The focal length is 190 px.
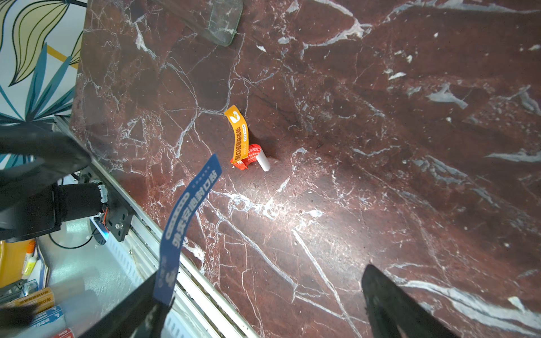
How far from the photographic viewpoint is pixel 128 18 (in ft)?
1.13

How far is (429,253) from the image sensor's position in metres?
0.16

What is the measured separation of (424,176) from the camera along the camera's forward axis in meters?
0.16

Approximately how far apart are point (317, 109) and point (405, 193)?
107 mm

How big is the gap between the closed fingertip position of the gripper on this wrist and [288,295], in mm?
156

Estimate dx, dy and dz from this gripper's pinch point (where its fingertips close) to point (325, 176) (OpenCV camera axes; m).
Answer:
(0.061, -0.041, 0.101)

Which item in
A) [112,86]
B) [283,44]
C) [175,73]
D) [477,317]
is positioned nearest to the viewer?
[477,317]

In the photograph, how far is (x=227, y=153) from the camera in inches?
9.96

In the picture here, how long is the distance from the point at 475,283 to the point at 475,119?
117 millimetres

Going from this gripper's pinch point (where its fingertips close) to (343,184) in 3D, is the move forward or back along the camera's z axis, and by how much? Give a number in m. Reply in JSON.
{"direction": "forward", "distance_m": 0.093}

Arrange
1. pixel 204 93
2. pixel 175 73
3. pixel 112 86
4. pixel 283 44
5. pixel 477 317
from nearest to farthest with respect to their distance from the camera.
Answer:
pixel 477 317
pixel 283 44
pixel 204 93
pixel 175 73
pixel 112 86

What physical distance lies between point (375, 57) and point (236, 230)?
0.766 feet

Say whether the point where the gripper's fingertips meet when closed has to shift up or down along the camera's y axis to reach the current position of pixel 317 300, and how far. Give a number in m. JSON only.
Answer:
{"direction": "down", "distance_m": 0.084}

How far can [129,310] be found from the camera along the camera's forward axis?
6.7cm

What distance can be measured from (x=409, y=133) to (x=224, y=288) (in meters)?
0.28

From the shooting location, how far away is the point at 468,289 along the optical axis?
14.9cm

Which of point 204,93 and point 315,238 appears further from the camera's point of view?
point 204,93

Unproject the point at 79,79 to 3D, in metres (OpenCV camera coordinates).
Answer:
(-0.438, -0.189, 0.445)

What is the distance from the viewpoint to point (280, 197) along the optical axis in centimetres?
22.0

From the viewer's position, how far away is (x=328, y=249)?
197 millimetres

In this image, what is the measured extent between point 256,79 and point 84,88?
458 mm

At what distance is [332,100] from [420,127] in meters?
0.08

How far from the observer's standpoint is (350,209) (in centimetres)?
18.6

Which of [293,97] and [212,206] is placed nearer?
[293,97]

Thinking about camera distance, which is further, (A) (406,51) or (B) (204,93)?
(B) (204,93)

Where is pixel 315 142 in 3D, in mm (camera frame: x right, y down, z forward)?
(52, -23, 199)

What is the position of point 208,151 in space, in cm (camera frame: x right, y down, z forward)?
(-8.1, -1.9, 26.8)
